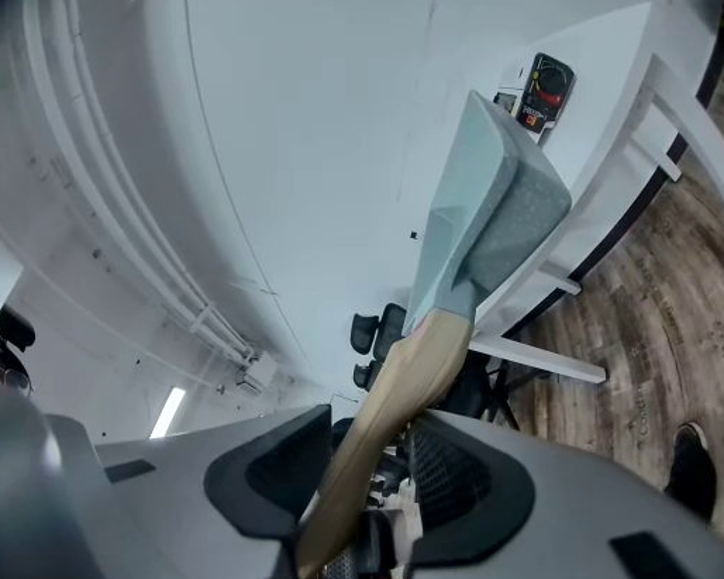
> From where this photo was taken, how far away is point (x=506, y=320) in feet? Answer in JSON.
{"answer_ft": 4.2}
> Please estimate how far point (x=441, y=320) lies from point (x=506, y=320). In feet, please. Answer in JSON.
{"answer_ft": 5.1}
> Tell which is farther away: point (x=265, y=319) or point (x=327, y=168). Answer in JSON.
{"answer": "point (x=265, y=319)"}
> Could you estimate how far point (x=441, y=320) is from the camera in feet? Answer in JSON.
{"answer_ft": 0.3}
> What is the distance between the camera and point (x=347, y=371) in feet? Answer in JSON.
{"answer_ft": 10.6}
